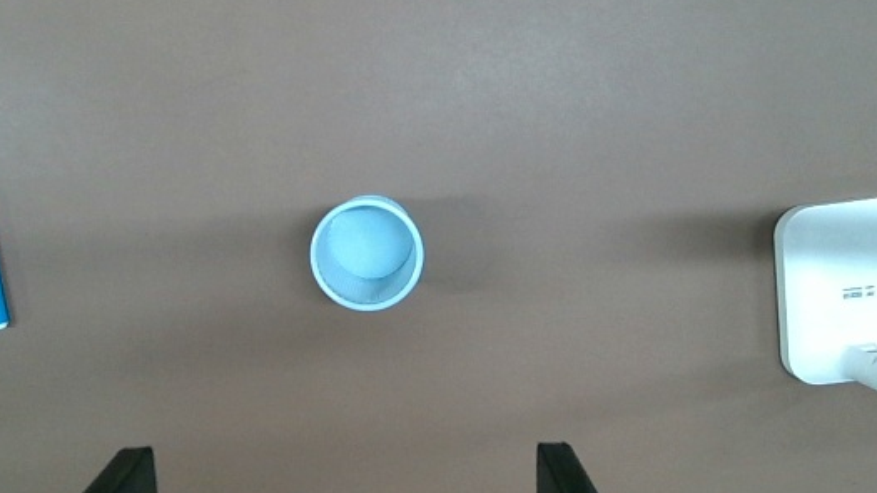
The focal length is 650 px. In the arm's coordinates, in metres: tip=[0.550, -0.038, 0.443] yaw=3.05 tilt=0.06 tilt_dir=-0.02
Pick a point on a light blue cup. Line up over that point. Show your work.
Light blue cup: at (364, 243)
Where the gripper would land: (402, 227)
Offset right in the image ≈ -0.034 m
Offset up in the image ≈ -0.015 m
Image right, in the arm's axes = (cos(yaw), sin(yaw)) = (cos(3.05), sin(3.05)) = (-0.996, 0.091)
Image up, in the arm's axes = (-sin(yaw), cos(yaw)) = (-0.091, -0.996)
Move = offset right × image right + offset up × image up = -0.034 × (-0.996, 0.091) + (-0.015) × (-0.091, -0.996) = (0.035, 0.012) m
New position = tip + move = (0.550, -0.038) + (0.035, 0.012) = (0.585, -0.026) m
Length of the move = √(0.035² + 0.012²) = 0.037 m
Lined up before moving (within 0.02 m)? 0.037 ≥ 0.02, so no
